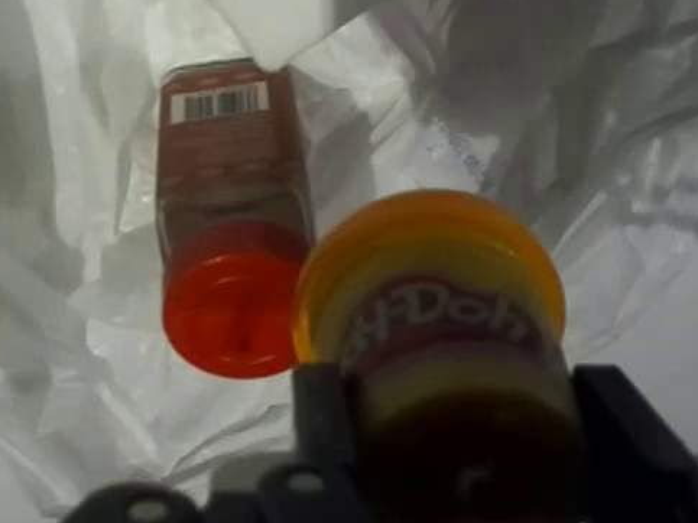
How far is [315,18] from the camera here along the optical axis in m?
0.286

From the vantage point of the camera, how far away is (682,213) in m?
0.395

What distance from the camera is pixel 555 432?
14.9cm

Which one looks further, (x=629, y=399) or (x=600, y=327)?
(x=600, y=327)

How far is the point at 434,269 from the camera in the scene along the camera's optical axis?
172 millimetres

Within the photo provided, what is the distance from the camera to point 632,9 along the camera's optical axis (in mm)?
320

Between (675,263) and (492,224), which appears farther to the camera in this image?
(675,263)

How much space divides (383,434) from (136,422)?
0.242m

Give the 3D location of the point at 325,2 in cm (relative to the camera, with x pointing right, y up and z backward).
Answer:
(-0.6, 6.9, -28.3)

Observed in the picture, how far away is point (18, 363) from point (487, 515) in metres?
0.240

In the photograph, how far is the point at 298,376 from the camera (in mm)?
160

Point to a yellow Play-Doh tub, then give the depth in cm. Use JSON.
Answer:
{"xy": [453, 390], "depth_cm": 14.6}

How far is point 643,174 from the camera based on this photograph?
364mm

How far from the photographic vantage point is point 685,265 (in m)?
0.434

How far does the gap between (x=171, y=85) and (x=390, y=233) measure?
0.556ft

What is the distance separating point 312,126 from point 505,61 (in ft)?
0.215

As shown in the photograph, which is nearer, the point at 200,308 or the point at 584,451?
the point at 584,451

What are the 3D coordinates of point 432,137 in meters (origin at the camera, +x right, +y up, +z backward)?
(0.027, 0.041, -0.355)
